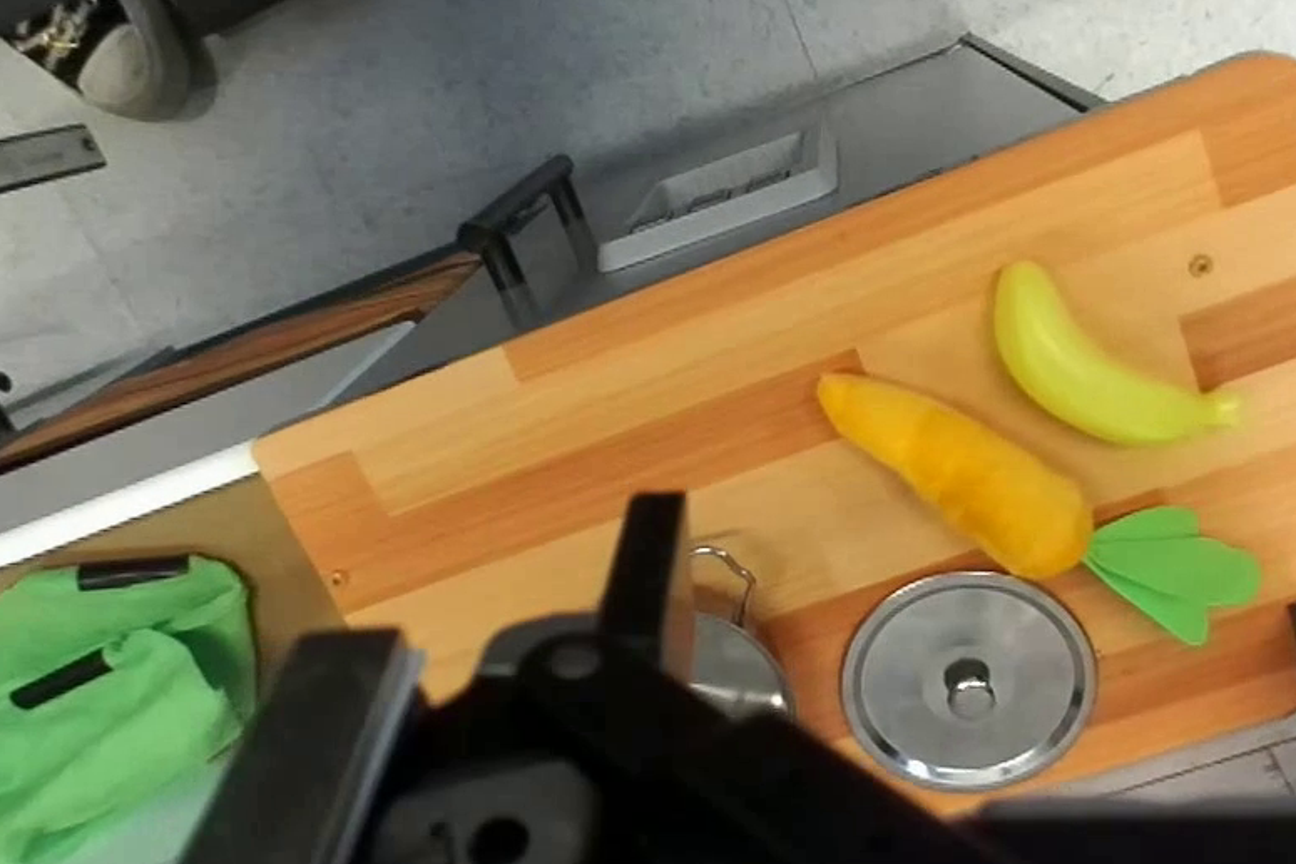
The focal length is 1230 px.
Prompt: Does the carrot exceed the width that fits between gripper fingers opened to 22 mm?
Response: yes

Prompt: With respect to the image's vertical axis, is the lid displaced down or up from the banana?
Response: down

Prompt: Compared to the lid, which way vertically is the carrot in the image, down or up?
Response: up

